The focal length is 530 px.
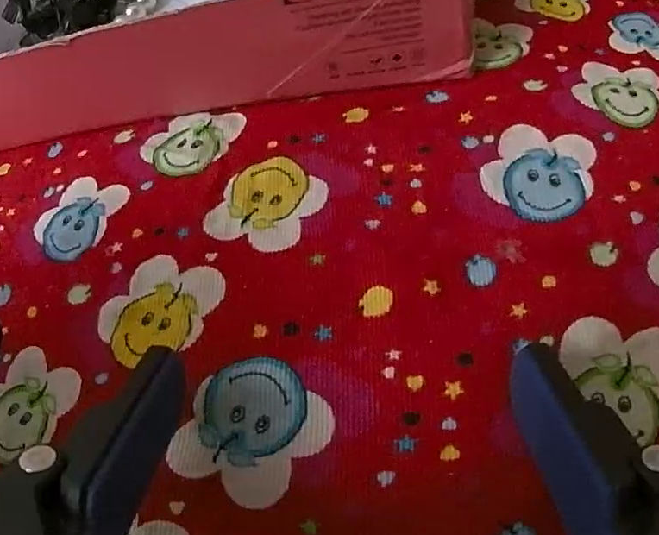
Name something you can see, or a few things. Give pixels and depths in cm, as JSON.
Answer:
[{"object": "pink cardboard box", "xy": [206, 65], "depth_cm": 17.6}, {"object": "red smiley-print cloth", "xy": [430, 237], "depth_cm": 14.8}]

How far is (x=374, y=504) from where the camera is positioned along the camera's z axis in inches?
4.26

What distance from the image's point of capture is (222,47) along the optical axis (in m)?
0.169

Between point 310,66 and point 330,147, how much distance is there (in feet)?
0.103

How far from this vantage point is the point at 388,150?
0.554 ft

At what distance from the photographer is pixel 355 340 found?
134 millimetres

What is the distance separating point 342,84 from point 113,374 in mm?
126

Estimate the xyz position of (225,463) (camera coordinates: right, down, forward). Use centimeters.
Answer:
(-2.5, 4.7, 11.9)

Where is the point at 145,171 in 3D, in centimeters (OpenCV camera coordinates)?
(-6.8, -3.4, 18.5)

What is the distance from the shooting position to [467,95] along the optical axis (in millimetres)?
176

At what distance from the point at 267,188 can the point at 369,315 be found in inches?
2.32

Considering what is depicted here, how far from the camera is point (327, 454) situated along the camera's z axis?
11.7 cm

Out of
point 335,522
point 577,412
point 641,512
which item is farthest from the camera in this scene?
point 335,522

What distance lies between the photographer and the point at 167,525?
11.1 centimetres

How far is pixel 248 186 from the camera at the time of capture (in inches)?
6.78

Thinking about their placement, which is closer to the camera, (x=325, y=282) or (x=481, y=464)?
(x=481, y=464)

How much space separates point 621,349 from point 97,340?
145mm

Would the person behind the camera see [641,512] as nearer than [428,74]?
Yes
